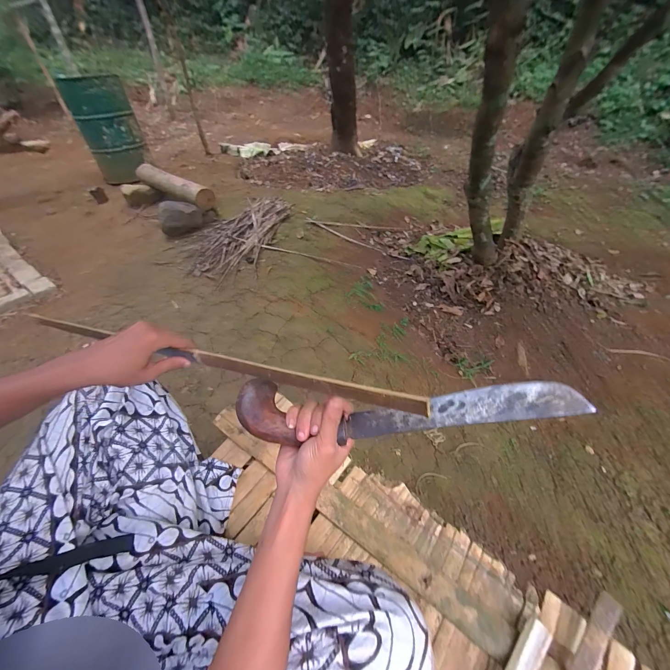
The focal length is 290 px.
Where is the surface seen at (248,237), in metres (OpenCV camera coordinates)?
(-0.617, -0.692, 2.093)

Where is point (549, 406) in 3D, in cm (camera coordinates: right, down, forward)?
(23.3, 7.8, 32.0)

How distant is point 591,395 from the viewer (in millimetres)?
1216

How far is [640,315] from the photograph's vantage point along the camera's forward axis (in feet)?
5.091

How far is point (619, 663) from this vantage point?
38.2cm

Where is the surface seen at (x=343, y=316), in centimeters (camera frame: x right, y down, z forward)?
(4.2, -9.4, 152.7)

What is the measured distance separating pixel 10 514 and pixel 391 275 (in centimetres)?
175.7

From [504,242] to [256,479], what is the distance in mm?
1777

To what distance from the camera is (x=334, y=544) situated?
465mm

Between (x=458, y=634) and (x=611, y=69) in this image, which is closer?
(x=458, y=634)

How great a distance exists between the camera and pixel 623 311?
1.552m

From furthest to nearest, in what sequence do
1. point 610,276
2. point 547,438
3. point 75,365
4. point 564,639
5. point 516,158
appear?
point 610,276 → point 516,158 → point 547,438 → point 564,639 → point 75,365

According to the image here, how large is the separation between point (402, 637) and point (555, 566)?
840 millimetres

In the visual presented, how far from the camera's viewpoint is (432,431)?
1074 millimetres

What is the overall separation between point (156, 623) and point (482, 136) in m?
1.391

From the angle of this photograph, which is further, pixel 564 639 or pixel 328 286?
pixel 328 286

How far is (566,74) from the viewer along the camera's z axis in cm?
114.0

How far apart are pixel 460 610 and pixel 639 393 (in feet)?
4.525

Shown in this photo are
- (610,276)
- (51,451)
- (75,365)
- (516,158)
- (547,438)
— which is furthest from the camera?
(610,276)

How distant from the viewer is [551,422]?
44.12 inches

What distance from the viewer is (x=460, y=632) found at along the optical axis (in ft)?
1.307

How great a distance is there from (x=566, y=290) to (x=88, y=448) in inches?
78.63

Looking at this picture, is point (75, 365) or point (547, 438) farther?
point (547, 438)
